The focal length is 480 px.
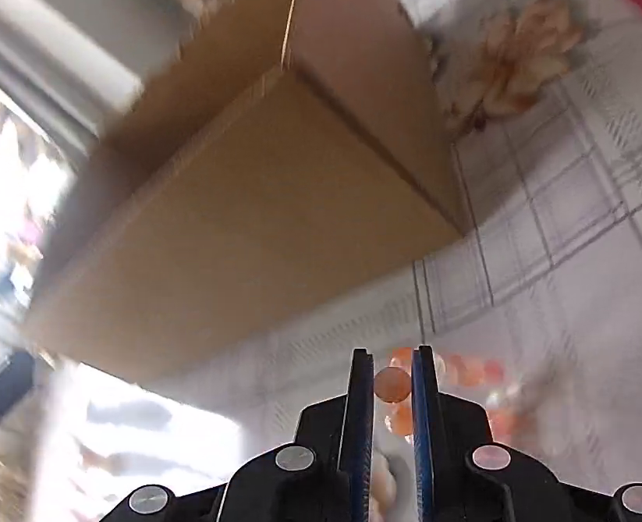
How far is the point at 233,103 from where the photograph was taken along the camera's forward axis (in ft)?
1.294

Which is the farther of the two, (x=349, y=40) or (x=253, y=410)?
(x=253, y=410)

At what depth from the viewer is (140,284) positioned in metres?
0.229

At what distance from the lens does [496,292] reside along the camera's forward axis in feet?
0.580

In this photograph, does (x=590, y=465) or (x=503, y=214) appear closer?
(x=590, y=465)

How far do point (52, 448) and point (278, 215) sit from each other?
2216 millimetres

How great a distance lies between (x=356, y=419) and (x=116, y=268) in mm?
168

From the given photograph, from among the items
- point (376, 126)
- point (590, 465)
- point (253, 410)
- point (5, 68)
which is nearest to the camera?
point (590, 465)

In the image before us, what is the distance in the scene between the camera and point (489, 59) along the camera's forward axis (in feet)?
0.764

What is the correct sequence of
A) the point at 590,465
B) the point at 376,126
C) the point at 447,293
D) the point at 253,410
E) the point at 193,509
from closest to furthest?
the point at 193,509 < the point at 590,465 < the point at 376,126 < the point at 447,293 < the point at 253,410

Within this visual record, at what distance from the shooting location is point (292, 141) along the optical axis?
157mm

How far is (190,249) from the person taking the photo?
0.205 meters

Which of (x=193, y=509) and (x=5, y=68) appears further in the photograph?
(x=5, y=68)

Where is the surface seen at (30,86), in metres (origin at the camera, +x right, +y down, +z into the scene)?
(-1.228, -0.687, 1.615)

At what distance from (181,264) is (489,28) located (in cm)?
21.3

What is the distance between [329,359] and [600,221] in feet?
0.458

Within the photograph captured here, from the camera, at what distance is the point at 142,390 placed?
1.172 ft

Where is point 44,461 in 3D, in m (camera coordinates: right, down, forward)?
(-1.334, 0.924, 1.843)

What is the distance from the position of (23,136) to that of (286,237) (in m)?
2.145

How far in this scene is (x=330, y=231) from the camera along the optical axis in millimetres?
197

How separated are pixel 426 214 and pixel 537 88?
0.082 m

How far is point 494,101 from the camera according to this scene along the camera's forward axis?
0.712ft

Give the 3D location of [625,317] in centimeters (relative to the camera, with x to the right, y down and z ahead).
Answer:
(9.2, 1.8, 12.4)
